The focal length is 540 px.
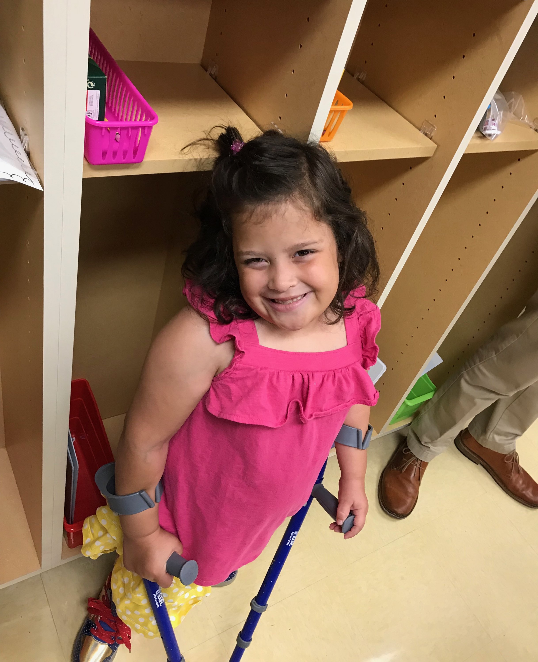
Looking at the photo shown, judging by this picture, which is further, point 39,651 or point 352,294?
point 39,651

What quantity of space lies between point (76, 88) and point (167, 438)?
21.3 inches

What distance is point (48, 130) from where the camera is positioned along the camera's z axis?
0.62 metres

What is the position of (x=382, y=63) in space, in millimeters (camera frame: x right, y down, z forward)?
(245, -580, 1166)

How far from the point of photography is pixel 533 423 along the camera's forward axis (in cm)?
229

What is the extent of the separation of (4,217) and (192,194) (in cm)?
37

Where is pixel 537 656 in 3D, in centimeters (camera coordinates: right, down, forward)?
(78, 95, 157)

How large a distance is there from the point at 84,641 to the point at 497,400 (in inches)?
57.2

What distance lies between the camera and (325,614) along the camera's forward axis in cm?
151

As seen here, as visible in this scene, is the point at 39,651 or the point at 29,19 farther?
the point at 39,651

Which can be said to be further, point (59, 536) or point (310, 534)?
point (310, 534)

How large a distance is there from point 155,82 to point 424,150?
53 centimetres

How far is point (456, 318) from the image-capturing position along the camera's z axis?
1.53 metres

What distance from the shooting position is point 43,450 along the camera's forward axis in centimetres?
102

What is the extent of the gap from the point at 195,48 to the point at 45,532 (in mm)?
1085

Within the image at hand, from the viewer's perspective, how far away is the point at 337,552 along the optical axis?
5.41ft

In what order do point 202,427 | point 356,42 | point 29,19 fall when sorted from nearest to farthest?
point 29,19 → point 202,427 → point 356,42

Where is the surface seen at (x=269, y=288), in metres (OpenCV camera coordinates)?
(0.00, -0.06, 0.79)

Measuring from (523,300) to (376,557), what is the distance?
0.95 meters

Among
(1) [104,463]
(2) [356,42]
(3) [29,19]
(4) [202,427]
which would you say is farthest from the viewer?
(1) [104,463]

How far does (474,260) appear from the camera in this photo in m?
1.44

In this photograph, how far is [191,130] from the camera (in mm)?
824

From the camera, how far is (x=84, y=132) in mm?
642
